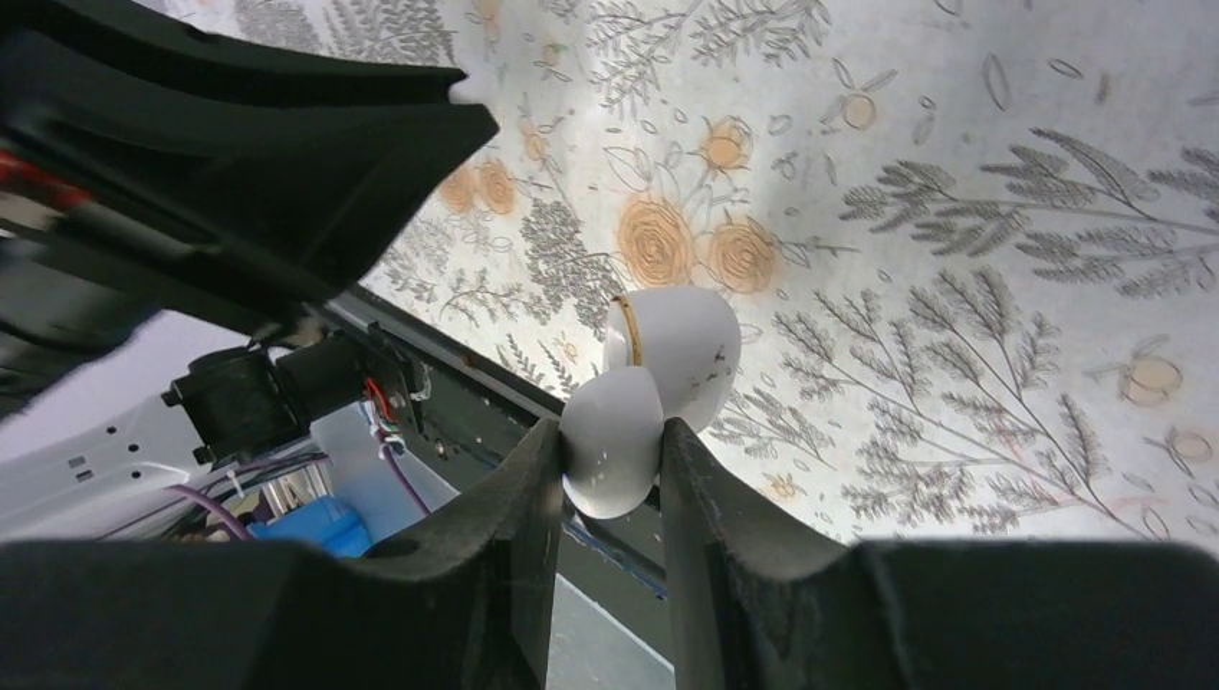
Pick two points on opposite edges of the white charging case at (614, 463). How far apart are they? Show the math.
Real span: about 3.3 cm
Edge pixels: (608, 371), (618, 516)
Span in the image = sqrt((618 - 608)^2 + (516 - 371)^2) = 145 px
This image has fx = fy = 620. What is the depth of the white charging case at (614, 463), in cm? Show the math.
Depth = focal length * real span / span in the image = 620 * 3.3 / 145 = 14.1 cm
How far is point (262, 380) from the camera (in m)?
0.483
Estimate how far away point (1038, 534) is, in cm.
18.6
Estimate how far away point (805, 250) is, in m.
0.205
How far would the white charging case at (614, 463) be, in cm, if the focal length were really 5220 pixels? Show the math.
Depth = focal length * real span / span in the image = 5220 * 3.3 / 145 = 118.8 cm
